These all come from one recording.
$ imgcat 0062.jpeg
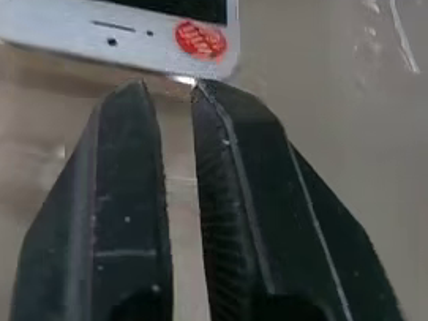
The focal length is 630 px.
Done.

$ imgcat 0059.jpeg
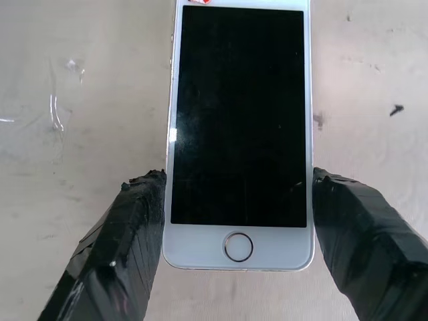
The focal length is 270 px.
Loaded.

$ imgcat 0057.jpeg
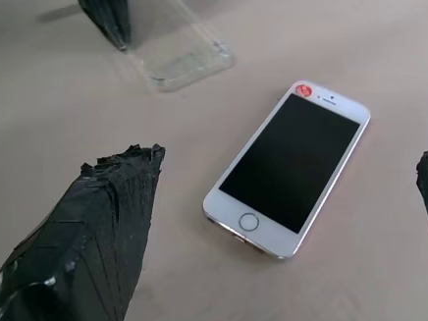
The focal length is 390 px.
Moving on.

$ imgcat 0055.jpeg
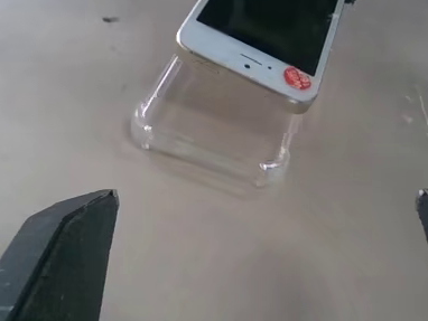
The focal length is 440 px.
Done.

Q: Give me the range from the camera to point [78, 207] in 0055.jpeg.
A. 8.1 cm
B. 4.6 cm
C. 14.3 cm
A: A
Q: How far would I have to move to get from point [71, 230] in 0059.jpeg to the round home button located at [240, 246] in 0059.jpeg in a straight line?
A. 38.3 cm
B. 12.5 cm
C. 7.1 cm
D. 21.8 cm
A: C
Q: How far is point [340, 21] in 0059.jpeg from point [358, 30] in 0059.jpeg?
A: 1.0 cm
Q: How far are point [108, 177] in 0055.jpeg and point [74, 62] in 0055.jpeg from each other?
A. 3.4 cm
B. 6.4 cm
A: B
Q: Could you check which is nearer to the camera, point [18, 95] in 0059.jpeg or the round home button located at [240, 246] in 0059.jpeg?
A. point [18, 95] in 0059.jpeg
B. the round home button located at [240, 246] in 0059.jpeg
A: B
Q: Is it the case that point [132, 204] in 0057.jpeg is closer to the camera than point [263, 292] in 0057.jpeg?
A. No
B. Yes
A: B
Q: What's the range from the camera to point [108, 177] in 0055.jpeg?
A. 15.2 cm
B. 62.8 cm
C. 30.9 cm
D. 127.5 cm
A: A
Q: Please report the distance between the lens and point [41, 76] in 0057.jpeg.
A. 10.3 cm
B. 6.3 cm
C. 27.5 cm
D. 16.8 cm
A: C
